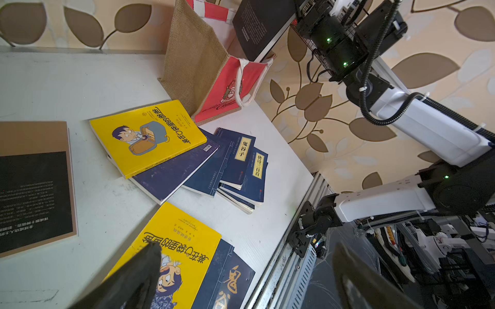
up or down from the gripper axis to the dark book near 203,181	down
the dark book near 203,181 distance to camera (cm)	42.7
